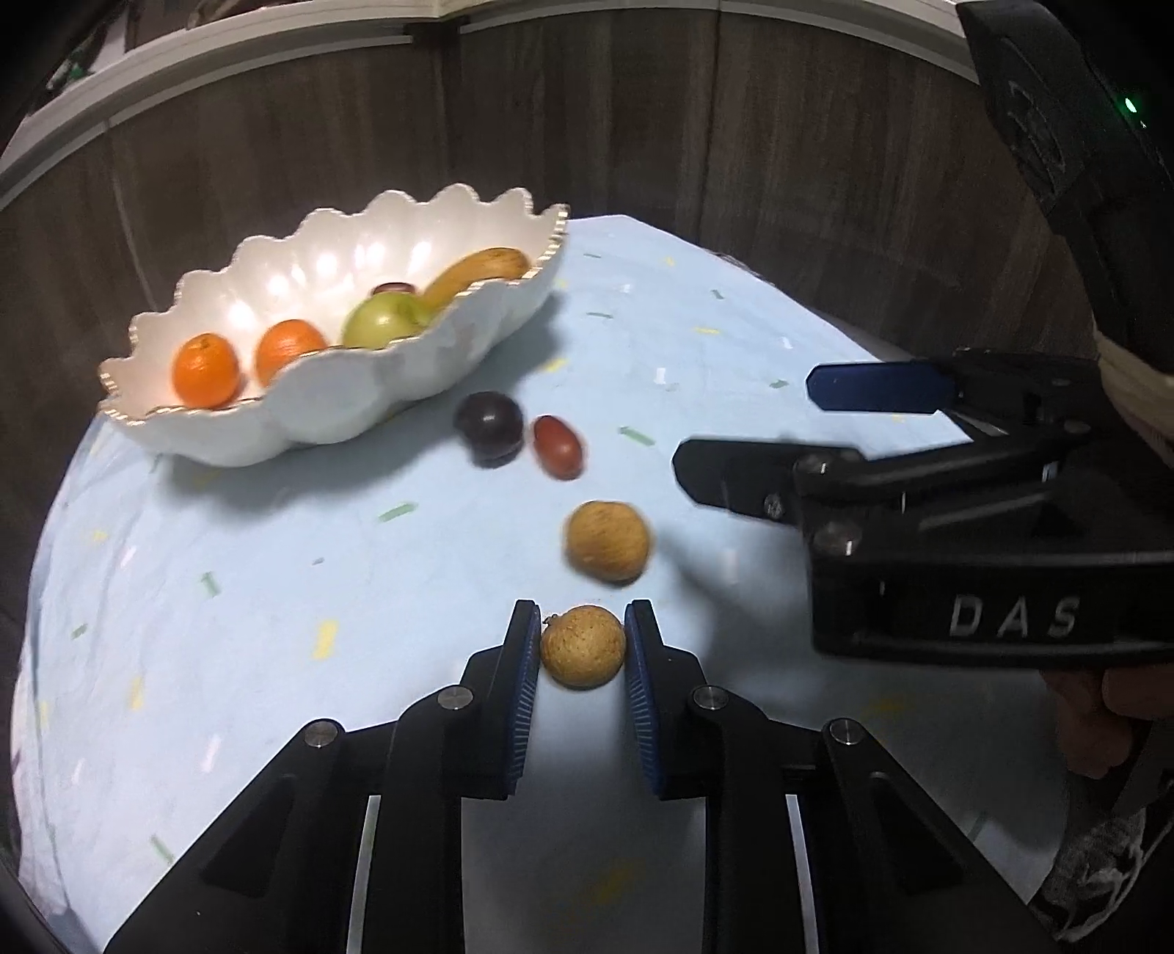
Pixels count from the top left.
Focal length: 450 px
The glossy red oval fruit at (x=556, y=445) lies at roughly 17 cm from the camera.
As the crow flies, the round brown fruit at (x=585, y=641) to the white scalloped bowl at (x=315, y=273) is 33 cm.
In this image, the depth of the pale blue cloth at (x=205, y=610) is roughly 12 cm.
